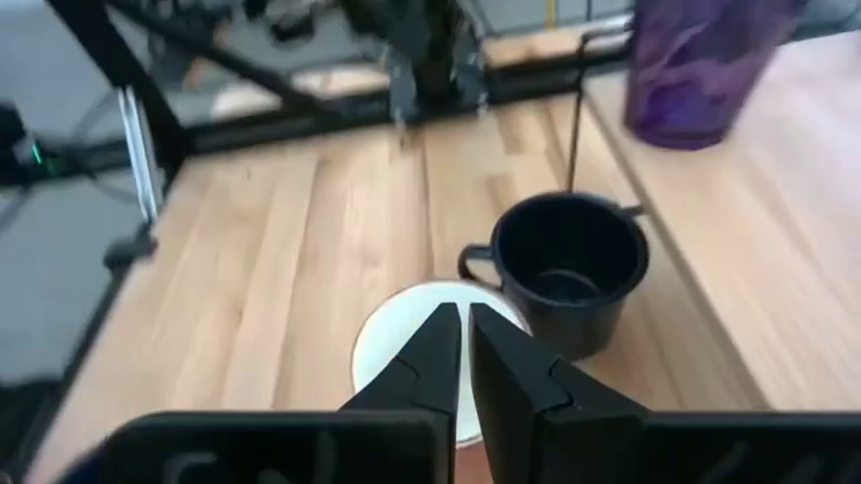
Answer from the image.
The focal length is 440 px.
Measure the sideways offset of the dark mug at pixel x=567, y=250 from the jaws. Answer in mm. 105mm to the right.
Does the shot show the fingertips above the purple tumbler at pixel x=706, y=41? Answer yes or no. No.
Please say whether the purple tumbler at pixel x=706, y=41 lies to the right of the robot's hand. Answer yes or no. Yes.
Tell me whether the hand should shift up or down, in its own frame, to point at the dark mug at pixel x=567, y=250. Down.
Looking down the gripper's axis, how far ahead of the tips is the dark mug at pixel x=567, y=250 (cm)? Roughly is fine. Approx. 24cm.
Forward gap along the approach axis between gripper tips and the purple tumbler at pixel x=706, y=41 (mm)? Approx. 131mm.
